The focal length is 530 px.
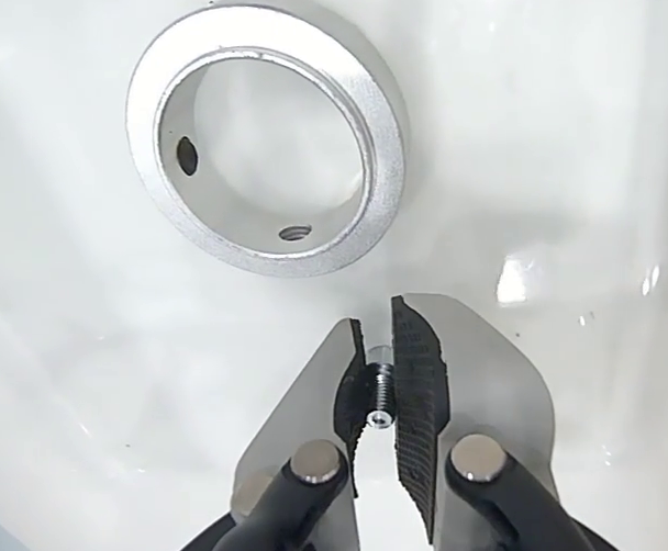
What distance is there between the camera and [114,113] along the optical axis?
0.381 feet

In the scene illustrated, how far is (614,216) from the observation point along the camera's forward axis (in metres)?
0.105

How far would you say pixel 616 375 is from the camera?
0.127 meters

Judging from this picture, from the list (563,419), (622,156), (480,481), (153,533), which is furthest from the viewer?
(153,533)

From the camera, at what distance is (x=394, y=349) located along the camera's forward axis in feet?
0.410

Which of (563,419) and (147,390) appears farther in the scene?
(147,390)

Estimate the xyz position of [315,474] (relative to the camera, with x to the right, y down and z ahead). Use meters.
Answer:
(-0.004, 0.032, 0.083)

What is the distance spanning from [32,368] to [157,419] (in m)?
0.037

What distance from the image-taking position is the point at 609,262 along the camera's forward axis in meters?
0.111

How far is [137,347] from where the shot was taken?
0.154 meters

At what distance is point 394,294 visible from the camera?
4.98 inches

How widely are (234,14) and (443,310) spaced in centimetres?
6.7

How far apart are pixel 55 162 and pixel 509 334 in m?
0.108

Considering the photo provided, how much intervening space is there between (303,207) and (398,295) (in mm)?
29

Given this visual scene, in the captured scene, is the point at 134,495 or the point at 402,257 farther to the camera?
the point at 134,495

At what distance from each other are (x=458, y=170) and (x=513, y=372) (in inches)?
1.65

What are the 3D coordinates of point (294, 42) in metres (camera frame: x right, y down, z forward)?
(-0.007, -0.036, 0.089)

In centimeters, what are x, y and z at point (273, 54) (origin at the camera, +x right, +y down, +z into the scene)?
(-1.0, -3.4, 9.0)

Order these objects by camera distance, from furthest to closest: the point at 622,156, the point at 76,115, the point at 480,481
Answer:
1. the point at 76,115
2. the point at 622,156
3. the point at 480,481

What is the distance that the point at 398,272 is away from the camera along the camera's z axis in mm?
123

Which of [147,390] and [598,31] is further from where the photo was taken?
[147,390]

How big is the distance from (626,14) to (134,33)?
8.6 centimetres

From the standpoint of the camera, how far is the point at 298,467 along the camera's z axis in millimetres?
85
